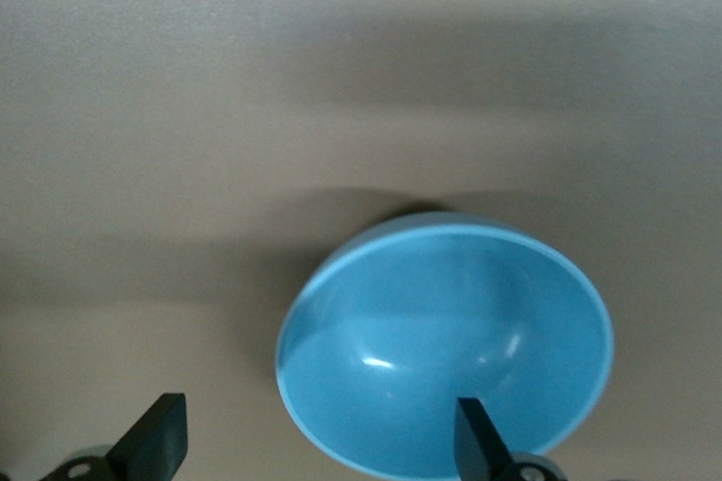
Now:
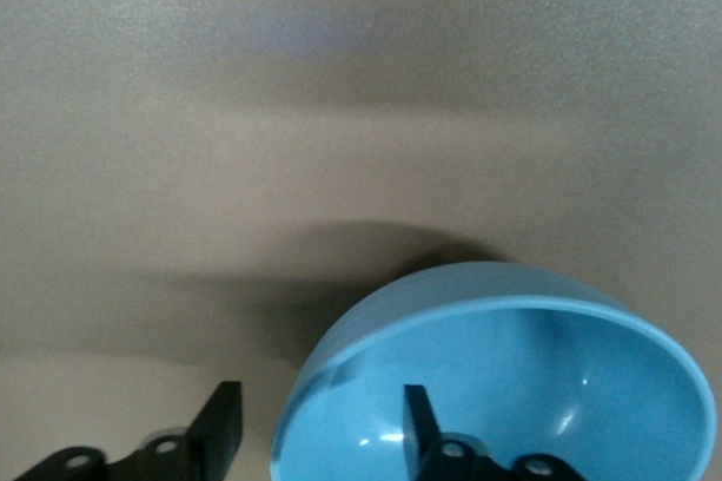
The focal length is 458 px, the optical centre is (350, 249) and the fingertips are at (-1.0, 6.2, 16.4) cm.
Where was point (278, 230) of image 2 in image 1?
[283, 195]
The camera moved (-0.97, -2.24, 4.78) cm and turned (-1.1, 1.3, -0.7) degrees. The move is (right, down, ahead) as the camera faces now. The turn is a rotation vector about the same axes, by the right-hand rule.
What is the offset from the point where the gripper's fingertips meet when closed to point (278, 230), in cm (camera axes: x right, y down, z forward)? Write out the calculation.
Same point in image 1: (283, 195)
Lens distortion: small
With the camera's turn undone = (283, 195) rotated by (1.1, -1.3, 0.7) degrees = (273, 185)
Disparity in y = 185 − 230 = -45 px
Pixels from centre = 185 − 249 = -64 px
Depth = (focal length × move down − pixels from centre × move ahead) / disparity = (458 × (-2.24) − (-64) × 4.78) / (-45) = (-1025.92 − (-305.92)) / (-45) = -720 / (-45) = 16.0 cm
Right of the camera = (x − centre x) × depth / focal length = (278 − 350) × 16.0 / 458 = -2.5 cm
Down from the camera = (y − centre y) × depth / focal length = (230 − 249) × 16.0 / 458 = -0.7 cm
Offset = (right, down, depth) − fingertips = (-2.5, -0.7, 16.0) − (-1.0, 6.2, 16.4) = (-1.5, -6.9, -0.4) cm
If I closed now, would that point be between the fingertips? no
